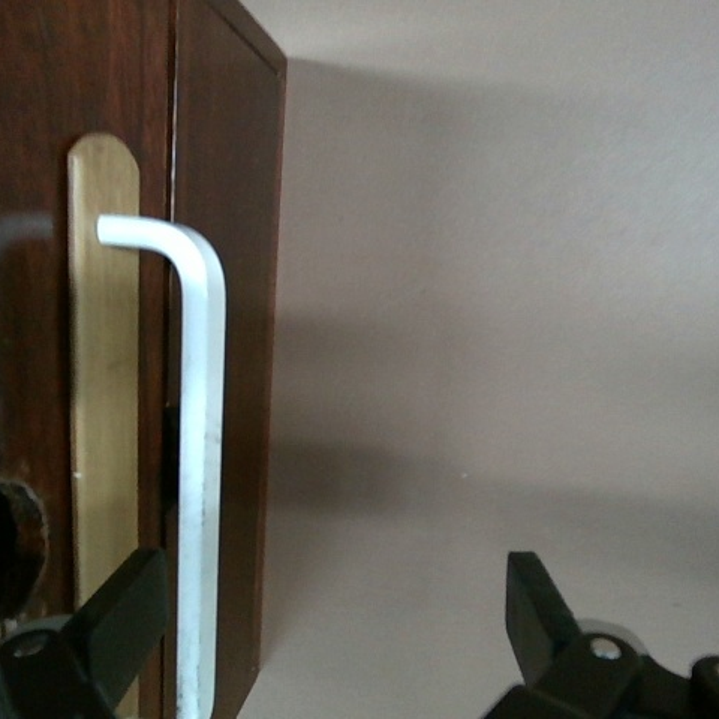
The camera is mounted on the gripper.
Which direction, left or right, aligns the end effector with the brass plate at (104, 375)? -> left
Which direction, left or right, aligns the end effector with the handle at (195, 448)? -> left
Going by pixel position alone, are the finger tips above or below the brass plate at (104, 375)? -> below
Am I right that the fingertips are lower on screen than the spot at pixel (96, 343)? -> yes
